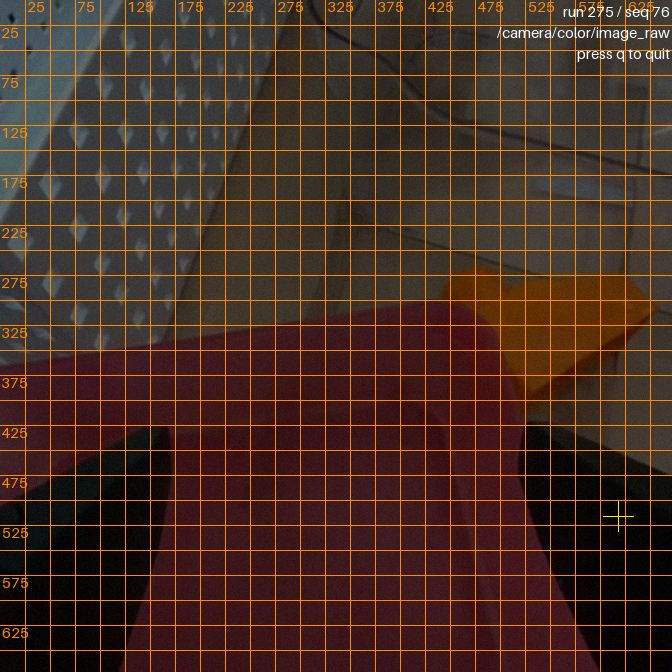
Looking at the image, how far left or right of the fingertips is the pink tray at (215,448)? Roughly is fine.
43 mm left
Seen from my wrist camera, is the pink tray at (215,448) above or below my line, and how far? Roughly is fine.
70 mm down
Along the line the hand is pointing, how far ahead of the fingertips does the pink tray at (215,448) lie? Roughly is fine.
121 mm
